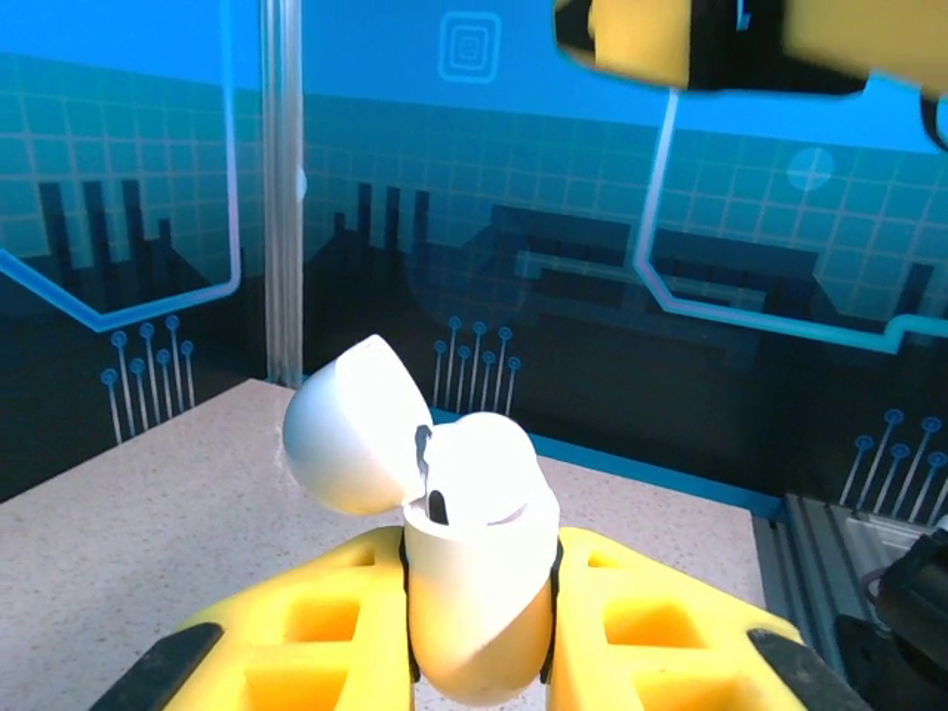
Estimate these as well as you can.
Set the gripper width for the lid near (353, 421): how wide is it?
~22 mm
